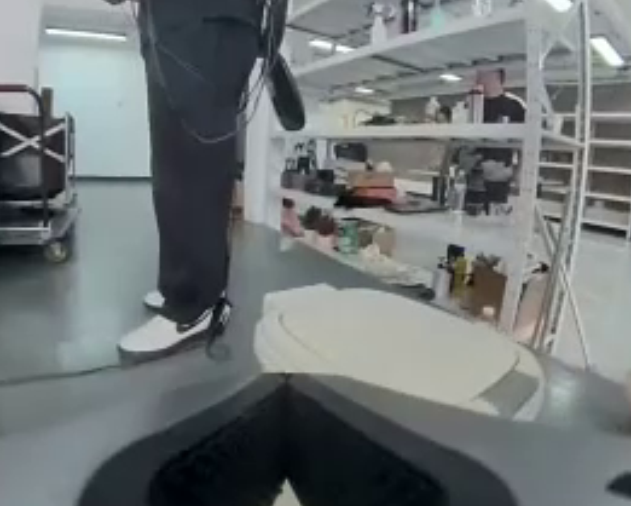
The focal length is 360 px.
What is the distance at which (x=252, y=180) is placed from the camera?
277.6cm

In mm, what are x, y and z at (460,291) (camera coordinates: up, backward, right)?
(-210, -1865, 748)

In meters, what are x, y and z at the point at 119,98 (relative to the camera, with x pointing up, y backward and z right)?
(2.285, -4.711, -2.957)

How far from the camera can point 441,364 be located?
1.067 feet

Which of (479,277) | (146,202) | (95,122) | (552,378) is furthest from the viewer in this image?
(95,122)

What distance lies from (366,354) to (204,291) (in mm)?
794

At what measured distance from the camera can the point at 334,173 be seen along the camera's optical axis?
2503 millimetres

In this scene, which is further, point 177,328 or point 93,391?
point 177,328

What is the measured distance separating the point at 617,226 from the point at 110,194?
6.932m

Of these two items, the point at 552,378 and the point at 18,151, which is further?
the point at 18,151

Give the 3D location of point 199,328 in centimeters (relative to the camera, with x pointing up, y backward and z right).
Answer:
(-23.4, -108.2, -34.8)

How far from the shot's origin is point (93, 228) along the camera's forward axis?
227.9 cm

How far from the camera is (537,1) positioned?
38.95 inches

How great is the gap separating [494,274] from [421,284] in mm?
462

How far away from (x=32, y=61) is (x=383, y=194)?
3029 millimetres

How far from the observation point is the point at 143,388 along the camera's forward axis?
852 mm

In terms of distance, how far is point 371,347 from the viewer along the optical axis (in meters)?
0.352

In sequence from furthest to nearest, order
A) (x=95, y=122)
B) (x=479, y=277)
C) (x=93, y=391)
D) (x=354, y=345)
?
(x=95, y=122) > (x=479, y=277) > (x=93, y=391) > (x=354, y=345)

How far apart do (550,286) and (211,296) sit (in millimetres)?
1111

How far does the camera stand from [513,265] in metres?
1.245

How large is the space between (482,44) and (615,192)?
5.059 metres

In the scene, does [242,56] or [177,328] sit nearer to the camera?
[242,56]

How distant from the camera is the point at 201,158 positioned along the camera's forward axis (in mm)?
895
